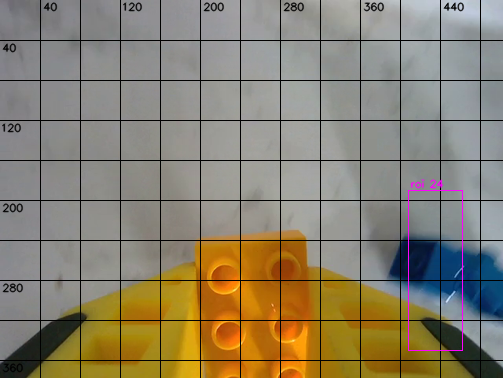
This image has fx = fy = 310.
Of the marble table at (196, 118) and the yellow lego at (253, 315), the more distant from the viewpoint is the marble table.
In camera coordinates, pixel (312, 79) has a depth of 8.2 in.
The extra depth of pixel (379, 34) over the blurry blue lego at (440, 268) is 1.9 in.
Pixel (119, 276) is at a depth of 6.8 in.
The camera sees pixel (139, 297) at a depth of 2.8 in.
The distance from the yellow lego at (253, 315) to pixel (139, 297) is 1.3 in.
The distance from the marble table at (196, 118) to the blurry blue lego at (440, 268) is 6.6 in.
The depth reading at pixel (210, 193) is 7.4 in.
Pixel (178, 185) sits 7.2 in from the camera.
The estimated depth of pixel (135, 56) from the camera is 7.4 in.
